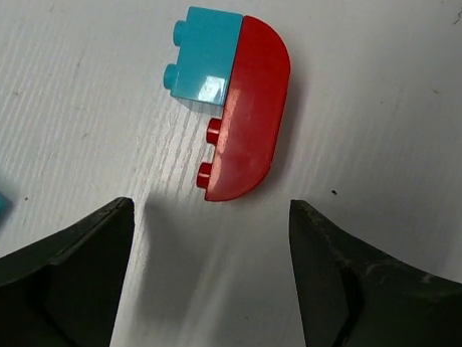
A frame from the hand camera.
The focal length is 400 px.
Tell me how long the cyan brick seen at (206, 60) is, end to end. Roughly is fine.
around 32 mm
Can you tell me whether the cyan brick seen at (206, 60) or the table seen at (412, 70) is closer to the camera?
The cyan brick is nearer.
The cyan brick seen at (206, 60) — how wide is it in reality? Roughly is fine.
That'd be about 20 mm.
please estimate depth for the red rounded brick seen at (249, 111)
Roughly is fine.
131 mm, roughly.
